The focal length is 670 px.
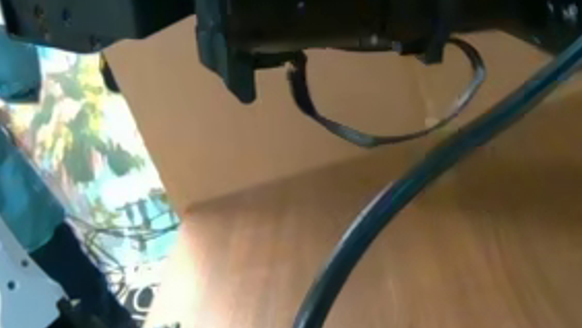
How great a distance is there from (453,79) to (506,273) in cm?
38.8

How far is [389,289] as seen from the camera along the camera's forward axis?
2.163 feet

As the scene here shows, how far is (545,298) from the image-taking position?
1.879ft

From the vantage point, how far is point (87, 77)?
247.5 cm

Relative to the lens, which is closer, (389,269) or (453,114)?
(389,269)

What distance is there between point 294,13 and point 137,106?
78.8 centimetres

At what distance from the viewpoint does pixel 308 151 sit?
3.225 ft

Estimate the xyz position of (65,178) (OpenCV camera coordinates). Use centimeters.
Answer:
(-88.1, 5.8, 260.8)

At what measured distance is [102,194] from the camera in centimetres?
264.2

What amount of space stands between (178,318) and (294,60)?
0.559 metres

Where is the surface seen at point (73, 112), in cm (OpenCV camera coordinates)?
(-81.9, -19.2, 252.5)

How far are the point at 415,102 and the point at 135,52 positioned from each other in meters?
0.397

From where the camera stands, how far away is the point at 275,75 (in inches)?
36.92

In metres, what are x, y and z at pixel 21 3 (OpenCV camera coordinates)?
(-0.097, -0.058, 0.241)

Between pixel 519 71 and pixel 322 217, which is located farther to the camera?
pixel 519 71

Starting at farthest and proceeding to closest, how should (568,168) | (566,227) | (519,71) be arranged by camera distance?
(519,71) → (568,168) → (566,227)

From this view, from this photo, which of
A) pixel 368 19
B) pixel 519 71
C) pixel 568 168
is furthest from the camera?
pixel 519 71

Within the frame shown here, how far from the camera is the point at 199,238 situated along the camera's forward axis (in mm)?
907

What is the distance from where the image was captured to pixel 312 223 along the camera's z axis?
84.0cm

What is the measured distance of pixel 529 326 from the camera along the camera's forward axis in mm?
546

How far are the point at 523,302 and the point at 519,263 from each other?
0.063 metres

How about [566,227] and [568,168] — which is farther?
[568,168]

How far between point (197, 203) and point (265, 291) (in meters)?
0.324
